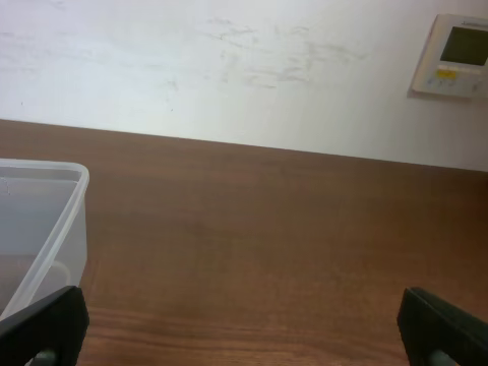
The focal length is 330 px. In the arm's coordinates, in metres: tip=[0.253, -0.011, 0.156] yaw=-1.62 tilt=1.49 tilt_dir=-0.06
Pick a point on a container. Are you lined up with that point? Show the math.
Container: at (3, 212)
Going straight down, the gripper lands: below the picture
Gap right in the picture ≈ -0.202 m
Gap up in the picture ≈ 0.176 m
Picture right, in the arm's axes = (cos(yaw), sin(yaw)) = (cos(-1.62), sin(-1.62)) = (-0.049, -0.999)
Picture up, in the arm's axes = (-sin(yaw), cos(yaw)) = (0.999, -0.049)
Move = gap right × picture right + gap up × picture up = -0.202 × (-0.049, -0.999) + 0.176 × (0.999, -0.049) = (0.186, 0.193) m
Target = tip + move = (0.253, -0.011) + (0.186, 0.193) = (0.439, 0.182) m
Length of the move = √(0.186² + 0.193²) = 0.268 m
Lined up (within 0.02 m)? 0.268 ≥ 0.02, so no
